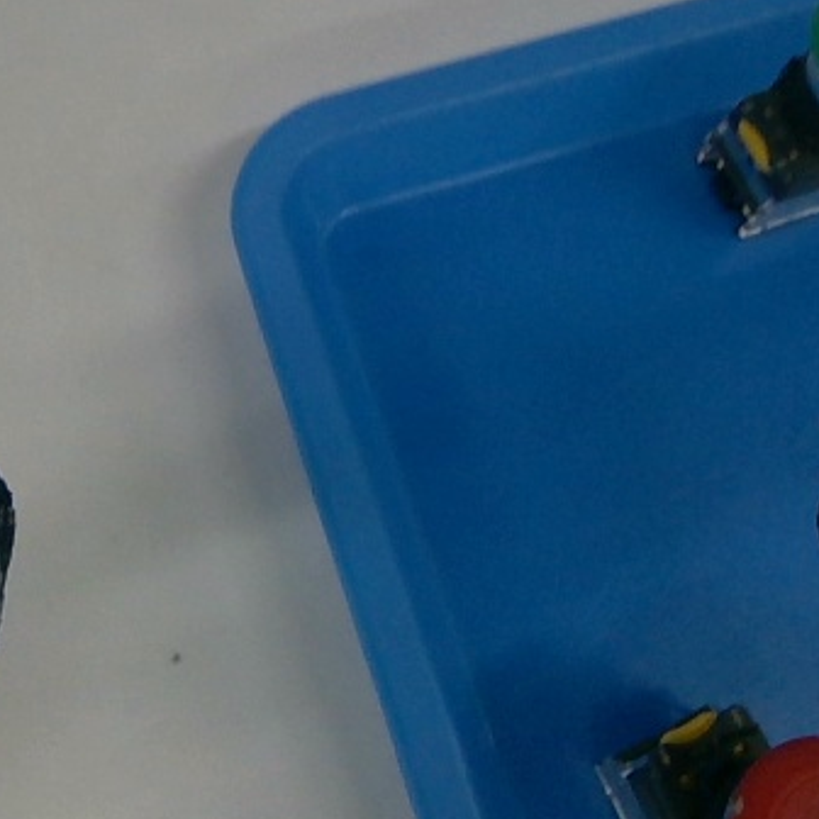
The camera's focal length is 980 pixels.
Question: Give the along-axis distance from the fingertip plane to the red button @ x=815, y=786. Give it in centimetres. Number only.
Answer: 2.6

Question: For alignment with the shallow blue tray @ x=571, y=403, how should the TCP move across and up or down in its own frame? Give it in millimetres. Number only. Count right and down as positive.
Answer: (54, 95)

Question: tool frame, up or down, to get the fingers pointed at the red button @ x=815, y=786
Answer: down

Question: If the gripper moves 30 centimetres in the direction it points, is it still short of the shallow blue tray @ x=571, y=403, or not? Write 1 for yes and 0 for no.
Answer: 0

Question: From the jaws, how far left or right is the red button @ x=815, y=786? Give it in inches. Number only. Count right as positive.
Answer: 2.9

